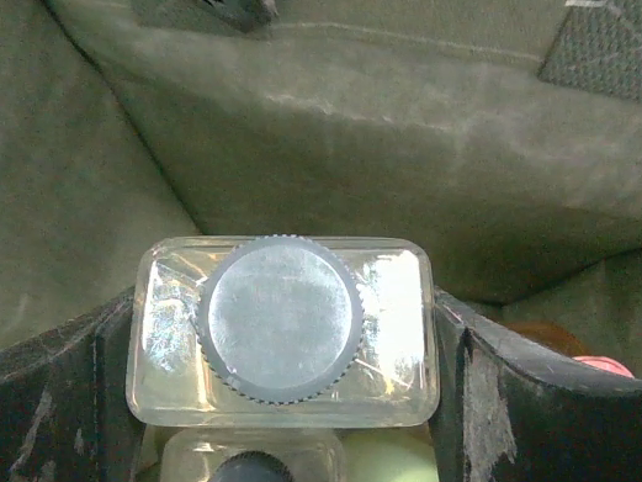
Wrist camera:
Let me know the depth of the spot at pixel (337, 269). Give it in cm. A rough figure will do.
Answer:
10cm
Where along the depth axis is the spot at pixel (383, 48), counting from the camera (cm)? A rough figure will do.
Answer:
13cm
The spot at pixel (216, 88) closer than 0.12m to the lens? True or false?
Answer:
False
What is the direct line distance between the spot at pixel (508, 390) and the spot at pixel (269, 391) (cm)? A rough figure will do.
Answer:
4cm
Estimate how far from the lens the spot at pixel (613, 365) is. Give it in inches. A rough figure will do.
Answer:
7in
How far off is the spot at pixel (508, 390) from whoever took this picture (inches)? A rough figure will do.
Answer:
3in
